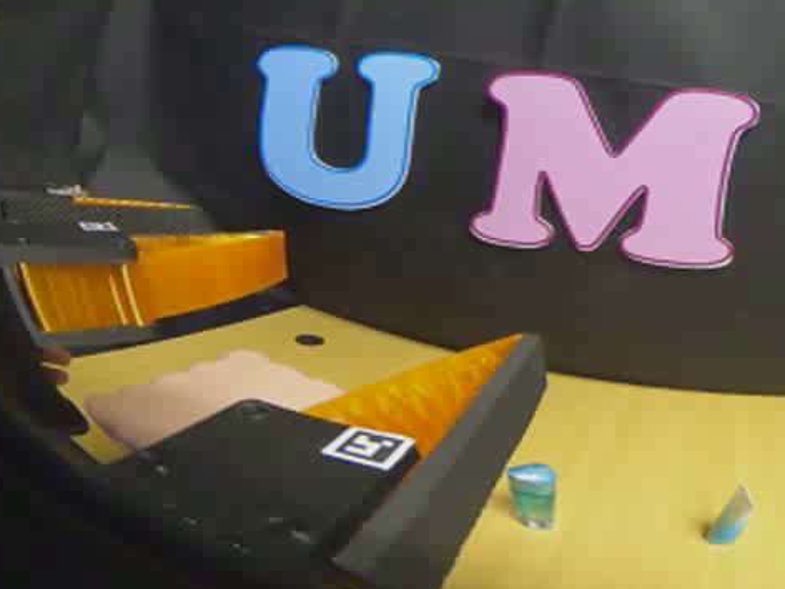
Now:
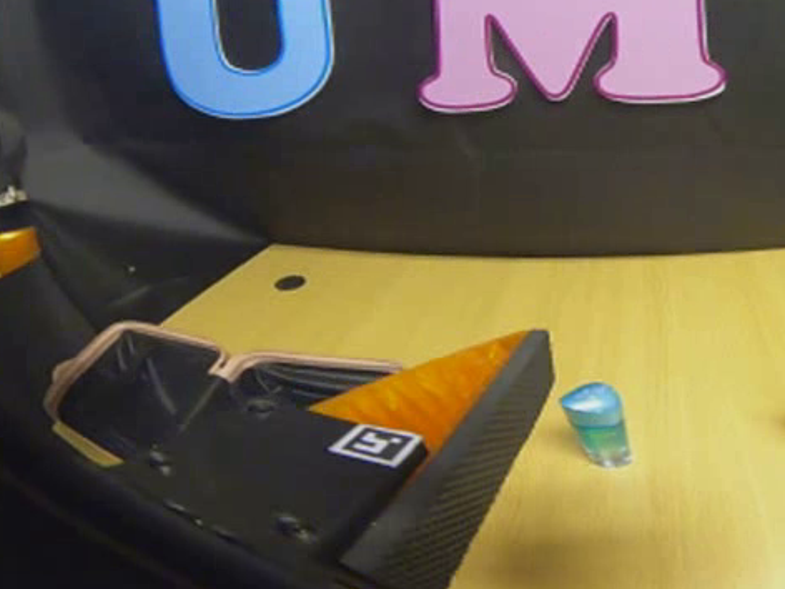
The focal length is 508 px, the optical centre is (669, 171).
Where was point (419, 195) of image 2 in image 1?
[454, 298]
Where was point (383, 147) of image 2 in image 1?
[433, 256]
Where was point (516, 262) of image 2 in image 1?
hidden
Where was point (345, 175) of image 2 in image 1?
[394, 264]
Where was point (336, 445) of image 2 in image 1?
on the gripper
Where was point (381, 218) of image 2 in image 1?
[417, 307]
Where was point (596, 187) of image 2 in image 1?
[606, 325]
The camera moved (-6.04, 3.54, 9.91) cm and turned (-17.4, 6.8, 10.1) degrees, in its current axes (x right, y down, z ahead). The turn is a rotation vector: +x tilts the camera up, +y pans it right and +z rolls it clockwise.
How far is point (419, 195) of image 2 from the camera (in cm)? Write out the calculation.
Same point in image 1: (454, 298)
Lens distortion: too large to triangulate
Estimated depth ≈ 63.7 cm
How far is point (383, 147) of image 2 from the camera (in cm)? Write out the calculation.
Same point in image 1: (433, 256)
Lens distortion: too large to triangulate
Estimated depth ≈ 59.0 cm
